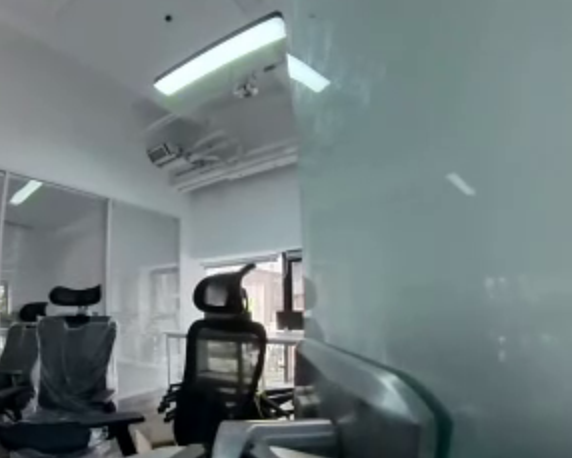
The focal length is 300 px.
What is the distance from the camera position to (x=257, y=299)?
12.545 ft

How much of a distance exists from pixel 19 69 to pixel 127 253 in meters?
2.331

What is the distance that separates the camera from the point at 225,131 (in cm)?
378.4

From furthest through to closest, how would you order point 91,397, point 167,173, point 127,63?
point 167,173
point 127,63
point 91,397

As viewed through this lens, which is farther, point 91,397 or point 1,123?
point 1,123

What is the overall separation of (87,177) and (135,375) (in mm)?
2434

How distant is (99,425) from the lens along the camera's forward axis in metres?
0.780

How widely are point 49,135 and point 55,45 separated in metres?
0.930

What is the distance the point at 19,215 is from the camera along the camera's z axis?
88.66 inches

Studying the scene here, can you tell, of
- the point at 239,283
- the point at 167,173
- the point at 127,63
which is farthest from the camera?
the point at 167,173

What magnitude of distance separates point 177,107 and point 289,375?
363.1cm

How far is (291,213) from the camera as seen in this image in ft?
12.265

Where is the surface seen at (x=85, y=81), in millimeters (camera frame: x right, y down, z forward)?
(-2178, -1808, 2961)

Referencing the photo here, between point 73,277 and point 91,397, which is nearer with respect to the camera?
point 91,397

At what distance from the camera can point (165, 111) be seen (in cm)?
380.9

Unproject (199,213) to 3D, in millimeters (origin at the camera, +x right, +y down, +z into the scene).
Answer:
(-1261, -262, 4360)

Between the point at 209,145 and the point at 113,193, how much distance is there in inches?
53.54

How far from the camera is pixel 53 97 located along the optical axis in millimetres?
2613

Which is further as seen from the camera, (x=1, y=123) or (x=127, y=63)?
(x=127, y=63)

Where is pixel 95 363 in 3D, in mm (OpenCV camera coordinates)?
(-1057, 709, 1347)

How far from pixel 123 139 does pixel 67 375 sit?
9.948 feet

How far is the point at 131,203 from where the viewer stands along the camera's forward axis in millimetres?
3466

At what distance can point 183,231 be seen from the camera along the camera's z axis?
4.267 metres
